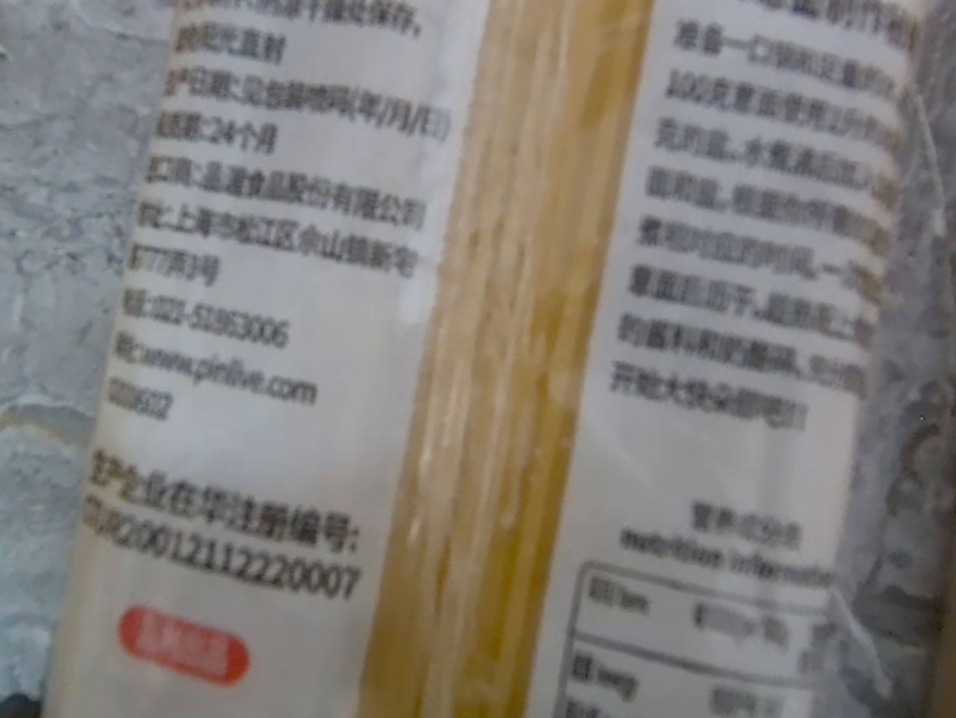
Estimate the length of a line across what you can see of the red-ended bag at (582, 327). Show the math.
Actual size ≈ 7.6 cm
Endpoints: (130, 253), (866, 374)
Size in pixels = √((866 − 130)² + (374 − 253)²) = 746 px
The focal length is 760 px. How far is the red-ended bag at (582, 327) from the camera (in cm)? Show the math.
Depth = focal length × actual size / size in pixels = 760 × 7.6 / 746 = 7.7 cm
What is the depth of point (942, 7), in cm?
10.6
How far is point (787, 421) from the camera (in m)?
0.079
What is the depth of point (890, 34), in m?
0.078
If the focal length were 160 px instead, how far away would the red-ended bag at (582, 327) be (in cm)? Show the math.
Depth = focal length × actual size / size in pixels = 160 × 7.6 / 746 = 1.6 cm
